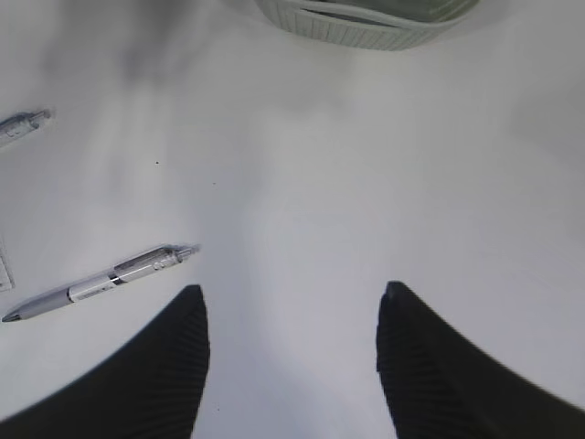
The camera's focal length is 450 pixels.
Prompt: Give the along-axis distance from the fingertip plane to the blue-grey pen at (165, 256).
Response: 19.1 cm

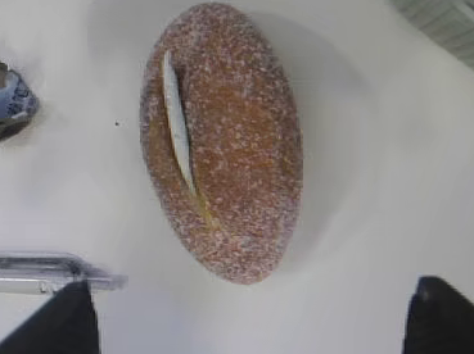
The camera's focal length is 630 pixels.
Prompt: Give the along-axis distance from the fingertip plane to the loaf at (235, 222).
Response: 11.2 cm

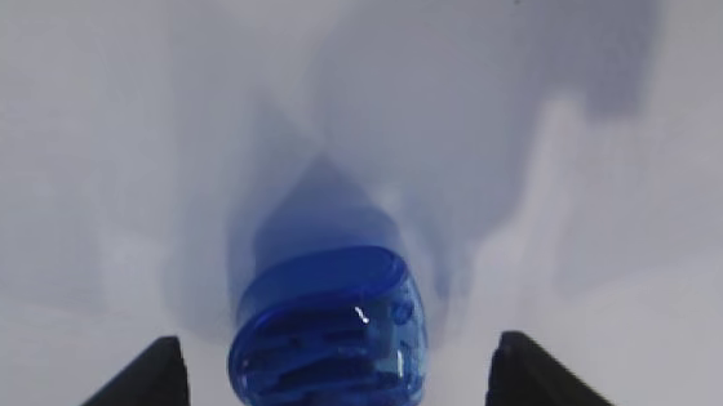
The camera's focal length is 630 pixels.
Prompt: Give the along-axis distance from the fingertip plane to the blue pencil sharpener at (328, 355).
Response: 0.7 cm

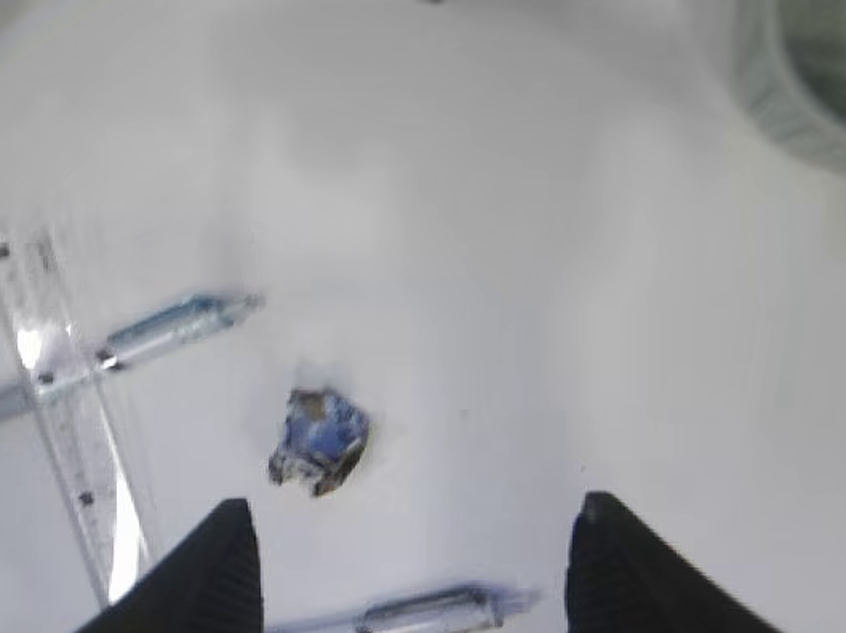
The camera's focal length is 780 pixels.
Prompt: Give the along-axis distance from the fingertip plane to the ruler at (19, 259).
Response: 19.7 cm

